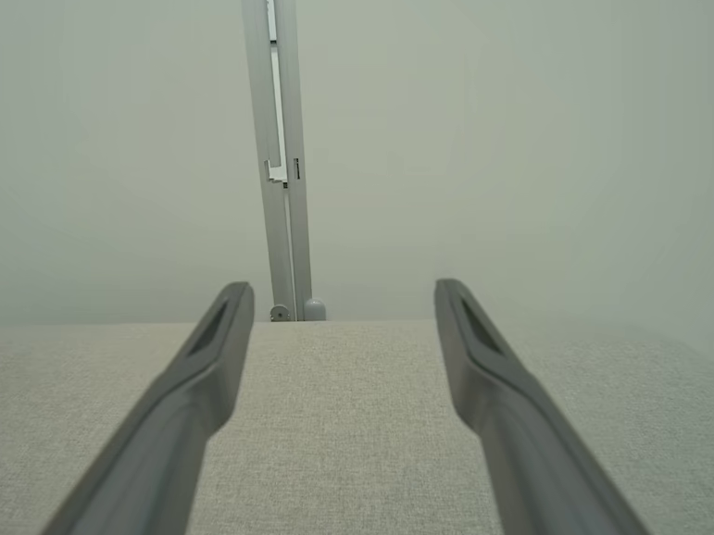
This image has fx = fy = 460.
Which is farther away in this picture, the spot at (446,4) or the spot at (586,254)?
the spot at (586,254)
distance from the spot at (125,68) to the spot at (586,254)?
around 82.4 centimetres
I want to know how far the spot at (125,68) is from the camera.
around 68.6 centimetres
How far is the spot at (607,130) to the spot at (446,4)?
around 32.1 centimetres
